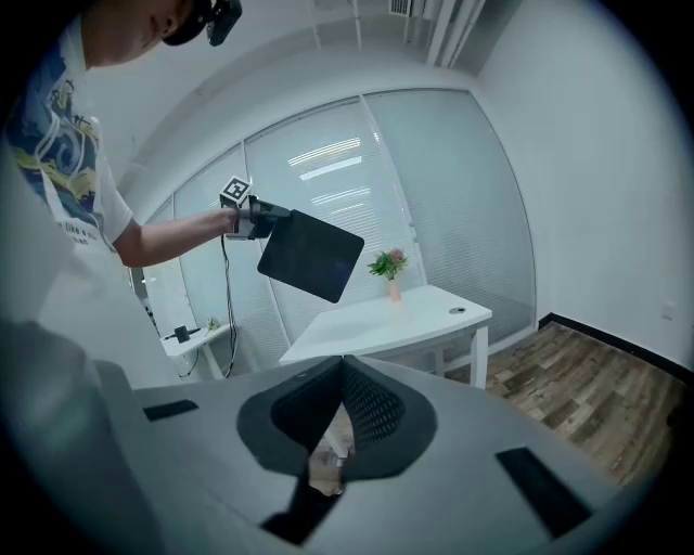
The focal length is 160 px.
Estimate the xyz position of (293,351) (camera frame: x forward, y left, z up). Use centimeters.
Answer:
(64.8, 22.7, -33.0)

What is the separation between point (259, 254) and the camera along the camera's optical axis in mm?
1224

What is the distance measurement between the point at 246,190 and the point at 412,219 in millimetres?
1012

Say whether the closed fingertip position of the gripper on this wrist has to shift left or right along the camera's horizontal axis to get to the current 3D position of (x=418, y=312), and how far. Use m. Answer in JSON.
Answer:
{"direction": "right", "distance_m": 0.327}

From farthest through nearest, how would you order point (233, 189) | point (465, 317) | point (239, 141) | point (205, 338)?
point (239, 141) → point (205, 338) → point (465, 317) → point (233, 189)

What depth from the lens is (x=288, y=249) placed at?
45.3cm

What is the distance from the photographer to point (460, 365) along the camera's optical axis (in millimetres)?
1099

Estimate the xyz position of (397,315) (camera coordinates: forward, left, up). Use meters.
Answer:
(0.724, -0.236, -0.190)

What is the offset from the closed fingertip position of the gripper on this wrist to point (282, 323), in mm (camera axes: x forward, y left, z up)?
(1132, 504, -338)

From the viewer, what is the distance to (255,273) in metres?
1.243

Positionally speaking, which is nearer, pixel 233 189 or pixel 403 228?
pixel 233 189

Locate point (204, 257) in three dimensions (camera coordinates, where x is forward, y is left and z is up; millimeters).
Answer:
(1299, 1378, 170)

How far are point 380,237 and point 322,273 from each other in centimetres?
74.5

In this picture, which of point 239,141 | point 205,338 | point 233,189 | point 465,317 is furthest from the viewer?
point 239,141

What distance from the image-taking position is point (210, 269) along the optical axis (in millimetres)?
1299

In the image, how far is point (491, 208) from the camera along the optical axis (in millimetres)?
971

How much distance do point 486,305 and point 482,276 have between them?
0.759 feet

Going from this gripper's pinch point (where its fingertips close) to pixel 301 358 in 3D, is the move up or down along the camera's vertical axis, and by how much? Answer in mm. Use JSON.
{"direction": "down", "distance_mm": 264}

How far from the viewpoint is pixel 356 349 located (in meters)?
0.545

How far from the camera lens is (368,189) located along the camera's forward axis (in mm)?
1087

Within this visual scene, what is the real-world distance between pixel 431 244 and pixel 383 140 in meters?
0.861

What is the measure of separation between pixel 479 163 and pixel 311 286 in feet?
5.168

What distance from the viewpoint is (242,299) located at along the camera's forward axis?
1282 millimetres

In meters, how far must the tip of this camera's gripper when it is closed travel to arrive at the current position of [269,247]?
0.419

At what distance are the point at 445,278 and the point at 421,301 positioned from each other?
0.430m

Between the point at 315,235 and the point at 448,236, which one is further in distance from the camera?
the point at 448,236

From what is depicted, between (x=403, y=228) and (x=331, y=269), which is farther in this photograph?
(x=403, y=228)
